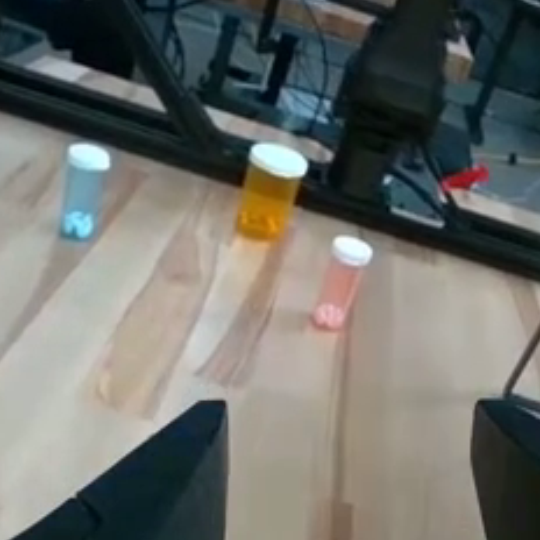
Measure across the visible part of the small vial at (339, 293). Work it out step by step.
Physical size: about 6.6 cm
Edges: (329, 329), (356, 237)
Size in the image = sqrt((356 - 329)^2 + (329 - 237)^2) = 96 px
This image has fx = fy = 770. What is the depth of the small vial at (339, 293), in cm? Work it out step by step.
Distance = focal length * physical size / size in the image = 770 * 6.6 / 96 = 52.9 cm
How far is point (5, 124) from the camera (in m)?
0.66
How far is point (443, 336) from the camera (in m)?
0.56
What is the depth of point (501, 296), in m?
0.65
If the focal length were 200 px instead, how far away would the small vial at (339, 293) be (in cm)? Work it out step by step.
Distance = focal length * physical size / size in the image = 200 * 6.6 / 96 = 13.8 cm
